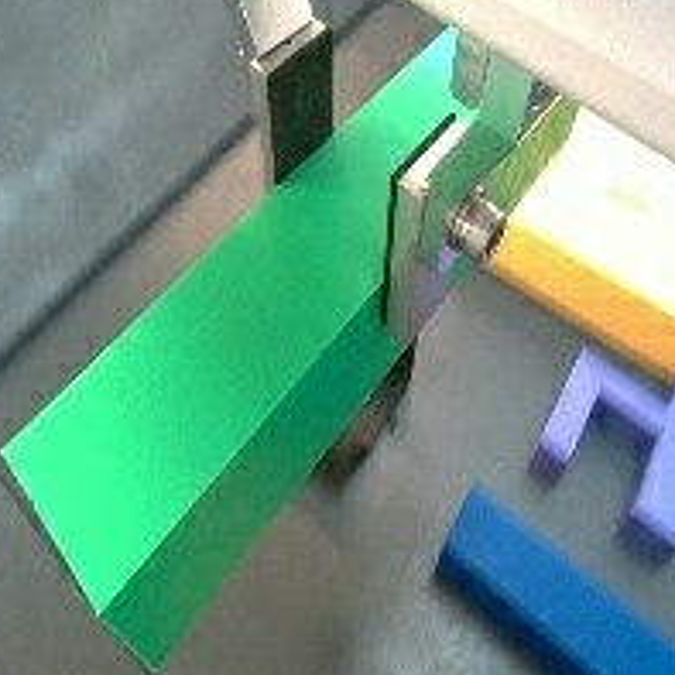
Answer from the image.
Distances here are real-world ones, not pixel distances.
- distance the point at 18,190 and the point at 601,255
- 46 cm
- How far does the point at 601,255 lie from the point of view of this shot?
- 40 cm
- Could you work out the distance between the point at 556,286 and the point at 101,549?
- 40 cm
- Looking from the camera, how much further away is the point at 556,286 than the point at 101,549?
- 33 cm
